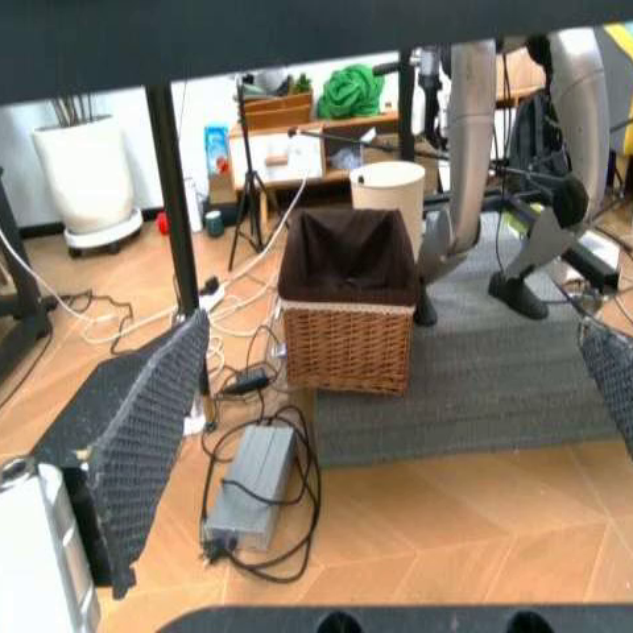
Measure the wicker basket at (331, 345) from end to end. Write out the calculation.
Physical span ≈ 29.1 cm
Opposite edges: (286, 343), (409, 351)
Span in pixels = √((409 − 286)² + (351 − 343)²) = 123 px
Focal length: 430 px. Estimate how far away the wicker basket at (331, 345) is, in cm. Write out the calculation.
Depth = focal length × physical span / span in pixels = 430 × 29.1 / 123 = 101.7 cm
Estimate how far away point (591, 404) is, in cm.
101.9
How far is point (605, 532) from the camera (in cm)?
87.9
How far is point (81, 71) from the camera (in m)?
0.181
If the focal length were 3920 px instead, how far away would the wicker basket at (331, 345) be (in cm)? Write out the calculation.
Depth = focal length × physical span / span in pixels = 3920 × 29.1 / 123 = 927.4 cm
